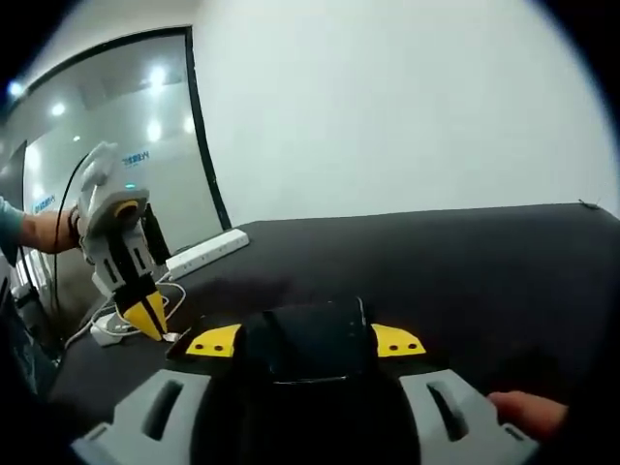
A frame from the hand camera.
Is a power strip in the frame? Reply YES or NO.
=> YES
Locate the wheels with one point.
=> I can't find the wheels in this picture.
